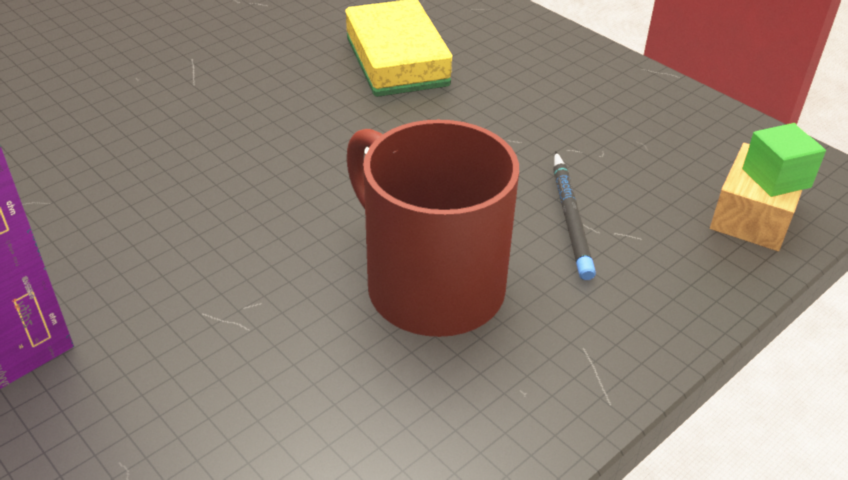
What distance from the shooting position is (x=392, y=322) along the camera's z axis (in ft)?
1.534

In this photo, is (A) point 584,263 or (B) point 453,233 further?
(A) point 584,263

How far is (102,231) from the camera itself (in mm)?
519

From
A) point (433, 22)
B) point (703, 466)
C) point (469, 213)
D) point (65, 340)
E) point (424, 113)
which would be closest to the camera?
point (469, 213)

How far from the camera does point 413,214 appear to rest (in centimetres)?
41.1

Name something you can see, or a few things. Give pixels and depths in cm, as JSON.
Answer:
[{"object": "block", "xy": [752, 209], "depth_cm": 50.8}, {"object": "mug", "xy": [431, 247], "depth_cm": 42.1}]

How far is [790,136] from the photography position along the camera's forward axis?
1.644ft

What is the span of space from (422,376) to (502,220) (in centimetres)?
8.7

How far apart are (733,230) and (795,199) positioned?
38mm

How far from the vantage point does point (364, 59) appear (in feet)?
2.093

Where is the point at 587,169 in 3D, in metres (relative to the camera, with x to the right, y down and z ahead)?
(0.105, -0.045, 0.572)

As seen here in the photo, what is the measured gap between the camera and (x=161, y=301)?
0.478 m

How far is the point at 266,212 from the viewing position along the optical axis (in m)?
0.534

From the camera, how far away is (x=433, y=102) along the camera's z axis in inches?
24.64

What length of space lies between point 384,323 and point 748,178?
22.9 cm

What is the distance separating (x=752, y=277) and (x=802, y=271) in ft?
0.100

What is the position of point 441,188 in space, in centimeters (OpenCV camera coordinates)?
(1.0, -2.8, 49.0)

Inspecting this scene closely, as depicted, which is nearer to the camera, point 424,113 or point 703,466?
point 424,113
